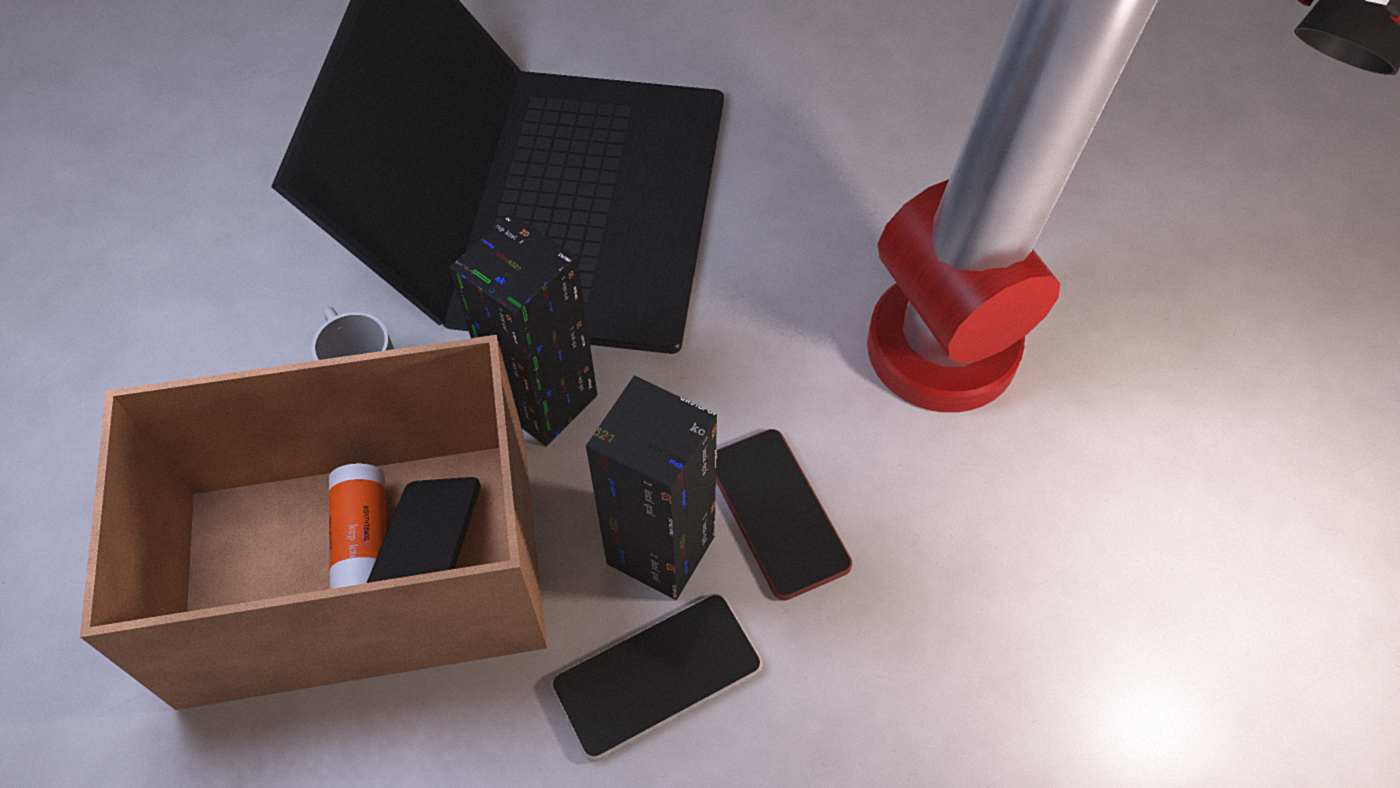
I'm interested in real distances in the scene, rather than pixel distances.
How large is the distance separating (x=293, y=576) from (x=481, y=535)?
0.528 feet

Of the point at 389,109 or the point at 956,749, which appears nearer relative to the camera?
the point at 956,749

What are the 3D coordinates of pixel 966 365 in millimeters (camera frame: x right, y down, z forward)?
(243, -26, 1076)

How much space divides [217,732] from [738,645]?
0.421 metres

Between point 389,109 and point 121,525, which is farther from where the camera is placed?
point 389,109

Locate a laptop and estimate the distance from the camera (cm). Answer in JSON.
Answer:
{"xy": [493, 146], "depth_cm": 124.3}

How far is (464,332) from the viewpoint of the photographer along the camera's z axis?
1.139 metres

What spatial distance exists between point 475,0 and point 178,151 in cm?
37.7

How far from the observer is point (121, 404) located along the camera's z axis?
0.915 metres

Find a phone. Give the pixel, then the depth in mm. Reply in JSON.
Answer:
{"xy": [780, 515], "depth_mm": 1028}

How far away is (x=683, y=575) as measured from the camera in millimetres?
977

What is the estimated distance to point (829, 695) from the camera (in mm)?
953

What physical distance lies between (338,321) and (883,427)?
1.635 ft

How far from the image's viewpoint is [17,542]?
102.6 centimetres

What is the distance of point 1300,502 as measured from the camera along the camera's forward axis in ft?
3.418

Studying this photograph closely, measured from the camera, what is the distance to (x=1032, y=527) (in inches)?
40.55

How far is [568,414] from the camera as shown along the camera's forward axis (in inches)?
42.19

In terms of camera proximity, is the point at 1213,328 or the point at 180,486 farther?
the point at 1213,328

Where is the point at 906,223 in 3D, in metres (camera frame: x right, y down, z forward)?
(0.175, -0.145, 1.002)
